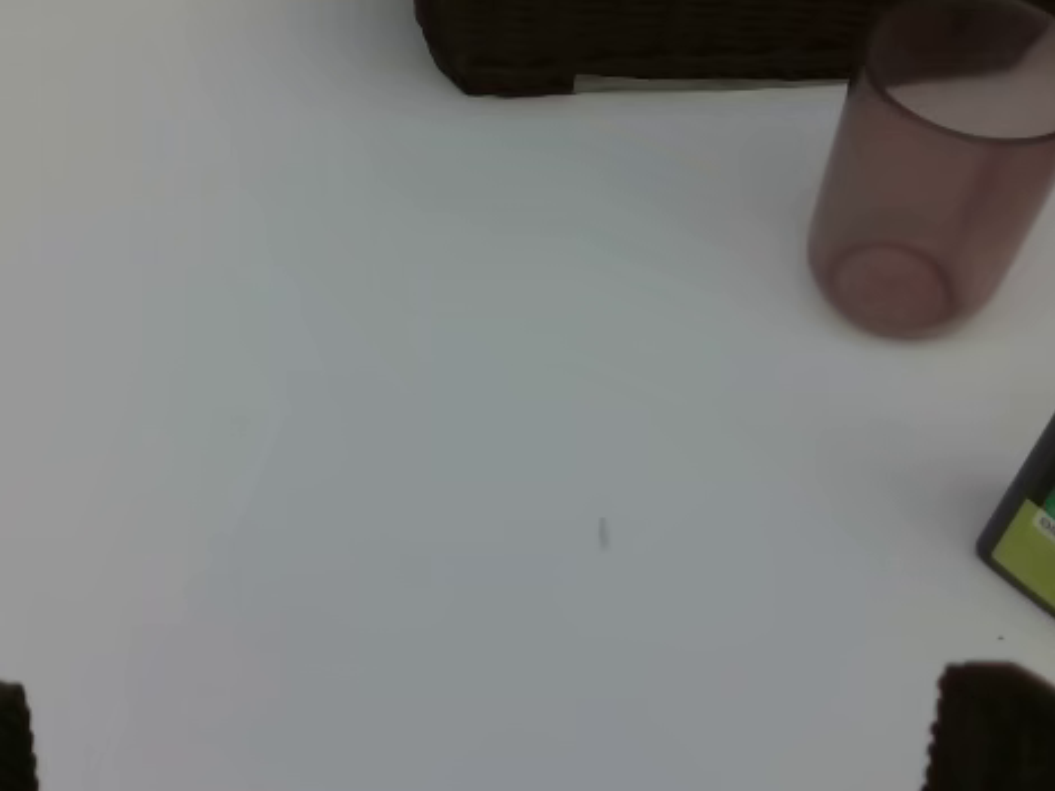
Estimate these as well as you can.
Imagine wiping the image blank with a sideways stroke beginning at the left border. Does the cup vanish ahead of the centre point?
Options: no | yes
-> no
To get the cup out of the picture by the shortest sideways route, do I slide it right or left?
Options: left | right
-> right
